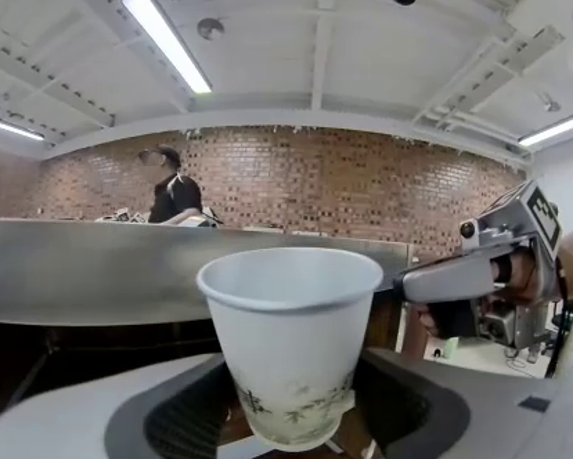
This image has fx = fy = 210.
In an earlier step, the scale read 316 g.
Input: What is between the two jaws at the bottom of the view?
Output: A paper-style cup with a leafy pattern is between the jaws.
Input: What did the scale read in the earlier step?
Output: The scale read 316 g.
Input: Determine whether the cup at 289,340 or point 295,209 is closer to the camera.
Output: The cup at 289,340.
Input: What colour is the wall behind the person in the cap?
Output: Reddish brown
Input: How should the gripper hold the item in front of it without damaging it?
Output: Squeeze it gently and keep it upright, since thin sides like these can crumple easily.
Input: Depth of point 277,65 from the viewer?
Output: 1.82 metres.
